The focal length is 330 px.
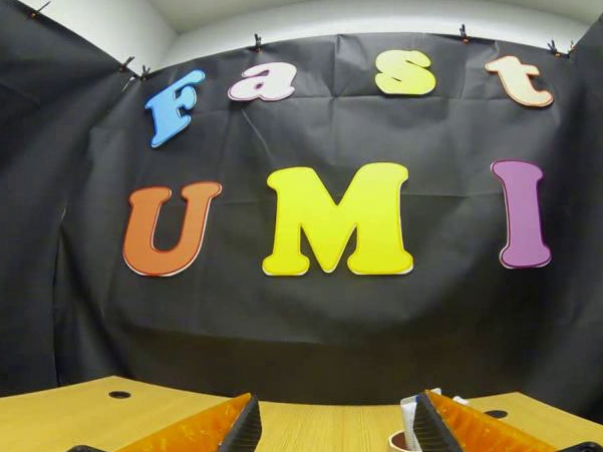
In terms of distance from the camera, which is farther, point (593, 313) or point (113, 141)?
point (113, 141)

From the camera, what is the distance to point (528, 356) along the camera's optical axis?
0.482 m

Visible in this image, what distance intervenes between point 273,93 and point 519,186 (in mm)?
628

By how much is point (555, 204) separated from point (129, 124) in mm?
1116

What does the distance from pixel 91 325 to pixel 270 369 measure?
45.1 cm

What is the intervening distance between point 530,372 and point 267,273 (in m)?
0.595

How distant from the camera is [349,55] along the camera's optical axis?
762mm

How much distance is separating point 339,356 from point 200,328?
0.916 ft

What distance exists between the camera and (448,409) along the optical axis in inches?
4.01

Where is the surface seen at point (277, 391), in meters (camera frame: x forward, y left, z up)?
(0.527, 0.054, -0.348)

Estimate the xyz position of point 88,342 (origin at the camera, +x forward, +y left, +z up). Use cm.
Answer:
(59.1, 51.7, -28.1)

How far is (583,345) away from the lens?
0.457 meters

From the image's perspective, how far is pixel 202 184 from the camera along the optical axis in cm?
69.1

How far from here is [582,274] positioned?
51.1 centimetres

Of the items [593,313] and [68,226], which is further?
[68,226]

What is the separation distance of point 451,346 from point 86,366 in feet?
2.665

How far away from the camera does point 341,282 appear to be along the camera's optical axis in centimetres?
57.2

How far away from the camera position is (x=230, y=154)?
2.333 feet

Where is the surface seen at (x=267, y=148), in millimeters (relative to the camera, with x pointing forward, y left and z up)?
(696, 78, 196)

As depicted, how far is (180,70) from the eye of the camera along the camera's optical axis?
851mm
